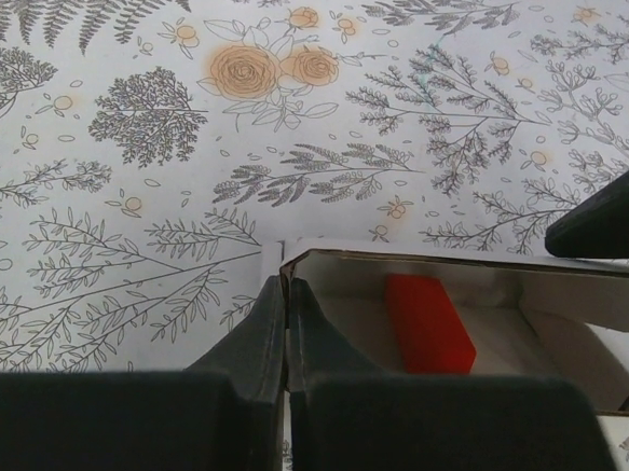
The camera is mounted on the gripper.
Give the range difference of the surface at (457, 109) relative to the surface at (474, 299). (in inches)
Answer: ~2.6 inches
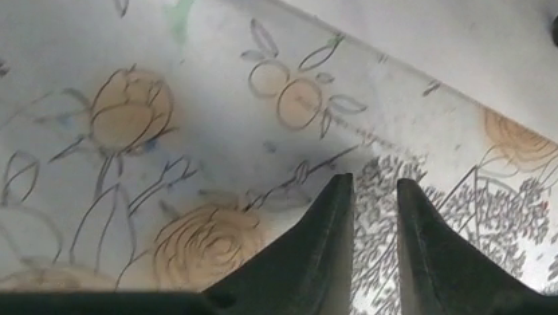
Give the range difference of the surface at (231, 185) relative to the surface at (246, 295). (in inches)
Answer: ~2.5 inches
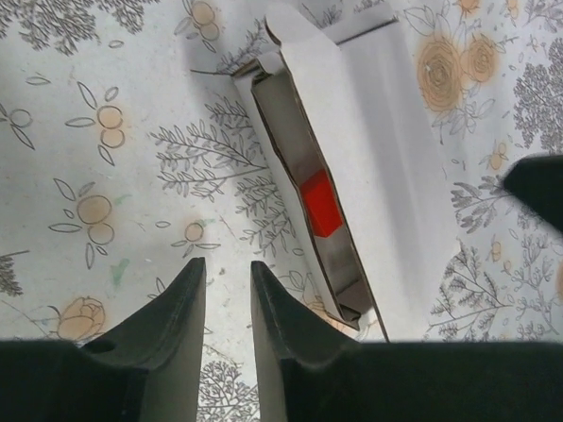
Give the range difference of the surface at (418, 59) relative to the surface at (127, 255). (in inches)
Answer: ~3.4 inches
